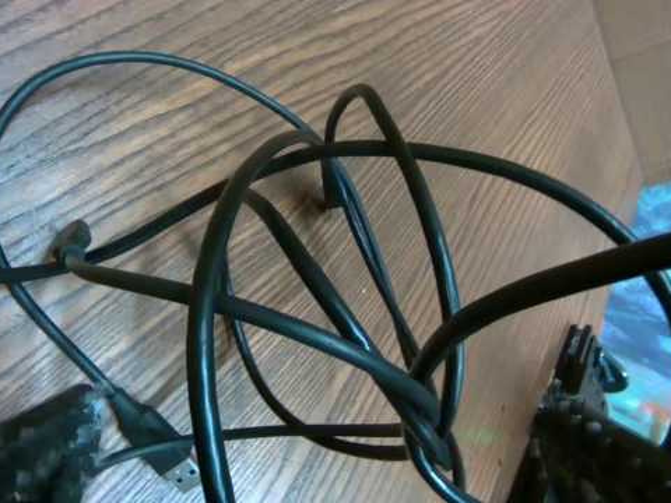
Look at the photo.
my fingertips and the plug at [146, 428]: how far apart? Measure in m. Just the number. 0.108
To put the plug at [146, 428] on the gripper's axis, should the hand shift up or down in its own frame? down
